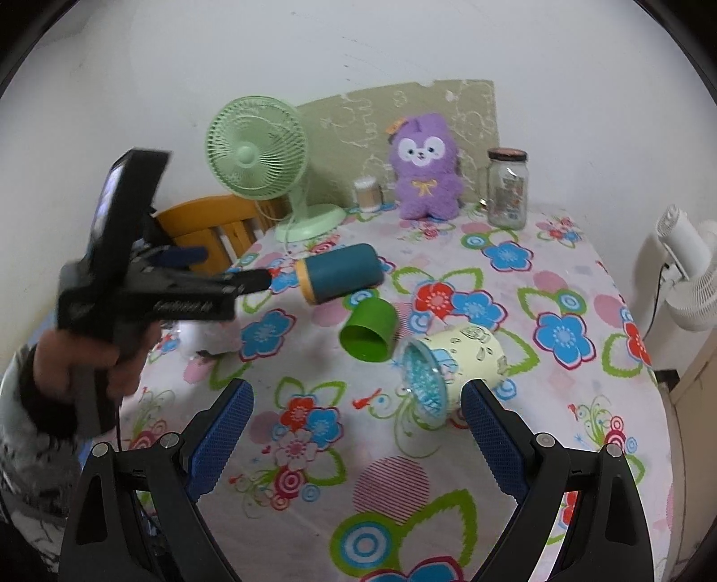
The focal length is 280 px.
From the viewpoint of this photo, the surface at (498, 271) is 13.8 inches away.
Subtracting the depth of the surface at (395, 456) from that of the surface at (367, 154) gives 14.4 inches.
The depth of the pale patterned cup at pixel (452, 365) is 7.2 inches.
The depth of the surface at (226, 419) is 3.4 inches.
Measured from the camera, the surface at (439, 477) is 7.0 inches away.
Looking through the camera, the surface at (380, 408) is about 9.4 inches away.
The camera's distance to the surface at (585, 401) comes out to 7.1 inches.
